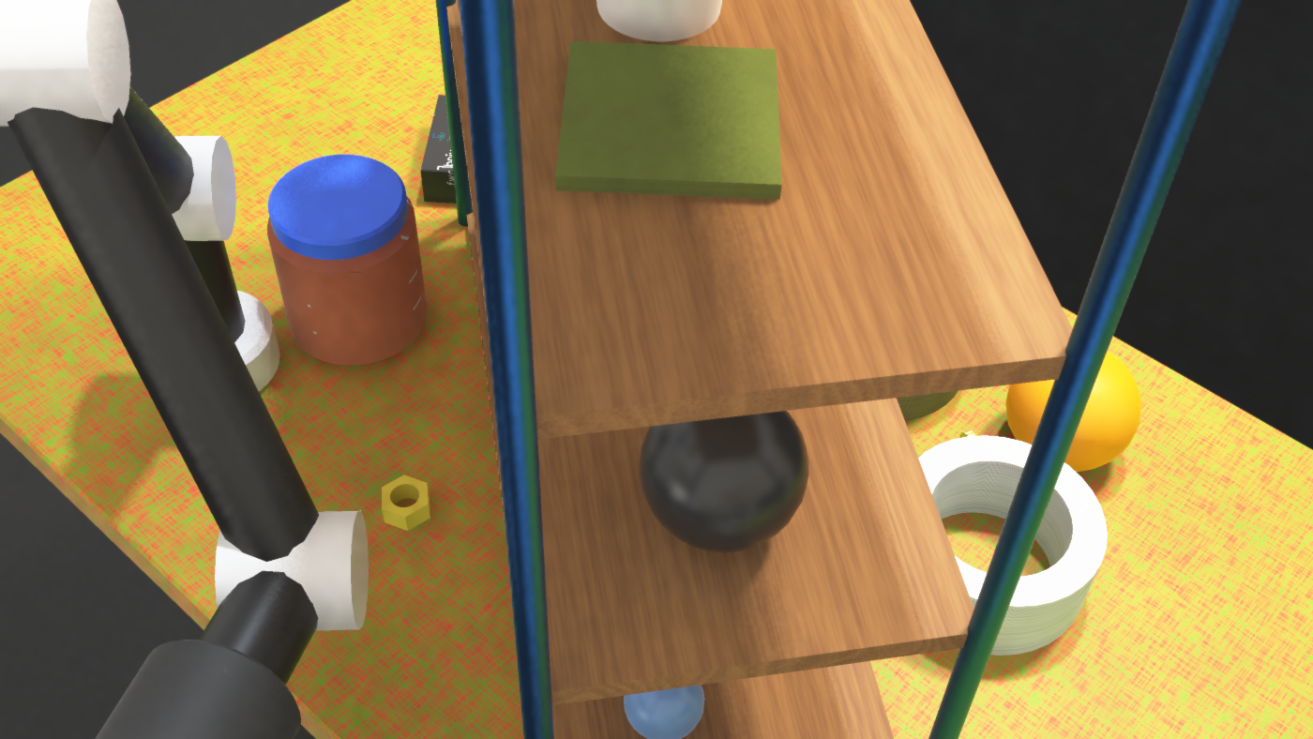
the jar at column 347, row 259 range from camera ... 33 inches
less depth (point column 1229, row 390 vs the ball at column 725, row 478) ... the ball at column 725, row 478
point column 282, row 465 camera range ... 26 inches
the nut at column 405, row 491 z-depth ... 32 inches
camera range to point column 771, row 356 ... 18 inches
lens-to-point column 954, row 139 distance ... 21 inches
spatial distance the ball at column 725, row 478 to the jar at column 347, row 259 ... 14 inches
